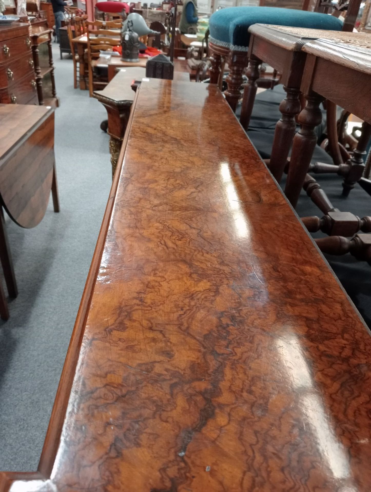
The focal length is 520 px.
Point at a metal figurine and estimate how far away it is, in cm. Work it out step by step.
Location: (129, 43)
Endpoints: (128, 20), (131, 61)
Span in pixels = √((131 − 128)² + (61 − 20)²) = 41 px
Actual span ≈ 25.3 cm
Distance from the camera = focal length × actual span / span in pixels = 520 × 25.3 / 41 = 320.9 cm
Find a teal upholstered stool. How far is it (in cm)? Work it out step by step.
Location: (239, 36)
Endpoints: (211, 56), (332, 16)
Span in pixels = √((332 − 211)² + (56 − 16)²) = 127 px
Actual span ≈ 49.7 cm
Distance from the camera = focal length × actual span / span in pixels = 520 × 49.7 / 127 = 203.5 cm
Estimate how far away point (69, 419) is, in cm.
104.2
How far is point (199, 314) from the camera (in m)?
1.139
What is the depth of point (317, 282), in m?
1.212
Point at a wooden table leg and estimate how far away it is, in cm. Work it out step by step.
Location: (303, 147)
Endpoints: (290, 203), (315, 93)
Span in pixels = √((315 − 290)² + (203 − 93)²) = 113 px
Actual span ≈ 32.6 cm
Distance from the camera = focal length × actual span / span in pixels = 520 × 32.6 / 113 = 150.0 cm
